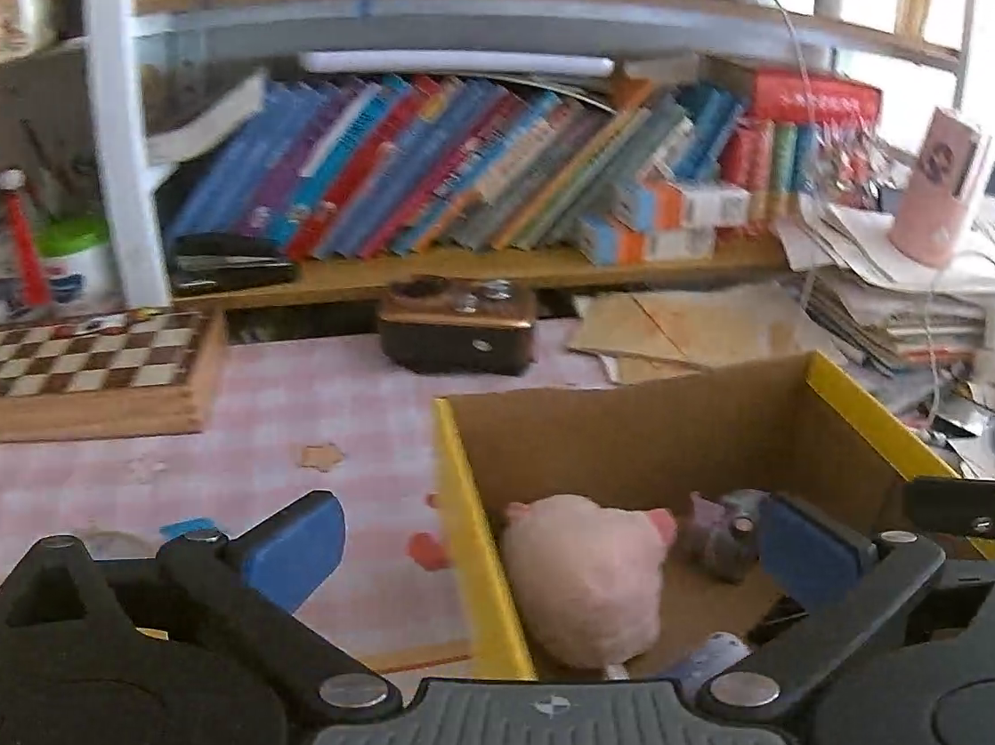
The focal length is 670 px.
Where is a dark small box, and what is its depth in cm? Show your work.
Position in the image: (436, 324)
Endpoints: (378, 323), (534, 326)
Size in the image = sqrt((534 - 378)**2 + (326 - 323)**2) = 156 px
True size ~ 13.2 cm
Distance = focal length * true size / size in the image = 670 * 13.2 / 156 = 56.7 cm
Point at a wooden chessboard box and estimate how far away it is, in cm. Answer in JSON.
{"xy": [139, 372], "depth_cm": 45.8}
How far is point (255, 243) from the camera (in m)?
0.619
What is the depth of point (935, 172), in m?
0.597
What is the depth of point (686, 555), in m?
0.394
